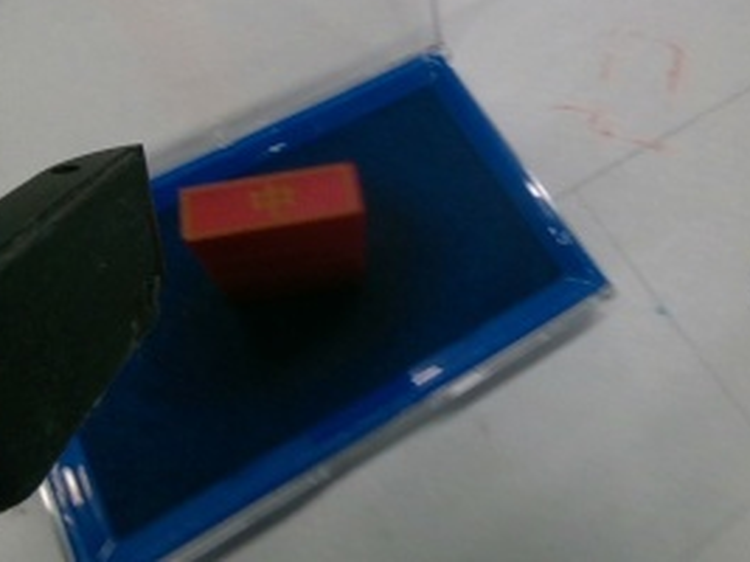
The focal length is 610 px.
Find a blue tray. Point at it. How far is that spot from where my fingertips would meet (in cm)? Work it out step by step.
Where the fingertips would meet: at (445, 198), depth ~ 10.8 cm
Blue tray: at (254, 389), depth ~ 14.1 cm
Forward = object depth - fingertip depth = 14.1 - 10.8 = 3.3 cm
Right of the fingertips ~ -4.3 cm
Down from the fingertips ~ 4.3 cm
Distance = sqrt(forward**2 + right**2 + down**2) = sqrt(3.3**2 + (-4.3)**2 + 4.3**2) = 6.9 cm
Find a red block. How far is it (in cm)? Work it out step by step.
Pixel: (271, 226)
Opposite edges: (192, 248), (364, 221)
Size in the image = sqrt((364 - 192)**2 + (248 - 221)**2) = 174 px
Real size ~ 3.3 cm
Distance from the camera = focal length * real size / size in the image = 610 * 3.3 / 174 = 11.6 cm
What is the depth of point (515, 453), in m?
0.152
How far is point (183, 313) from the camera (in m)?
0.146
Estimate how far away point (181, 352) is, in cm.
14.3
